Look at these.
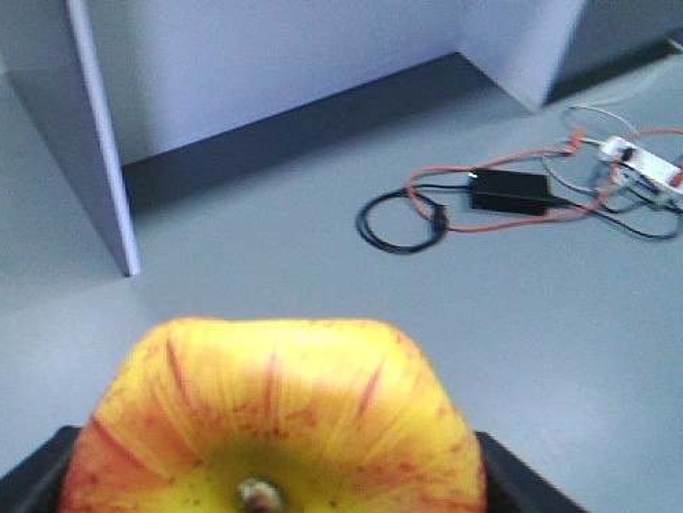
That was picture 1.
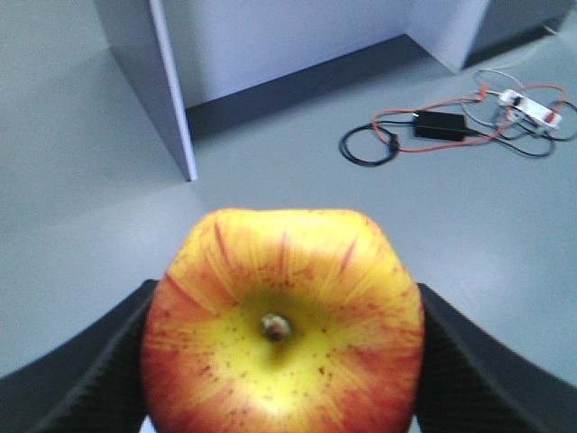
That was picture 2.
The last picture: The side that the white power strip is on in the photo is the right.
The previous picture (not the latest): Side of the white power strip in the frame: right.
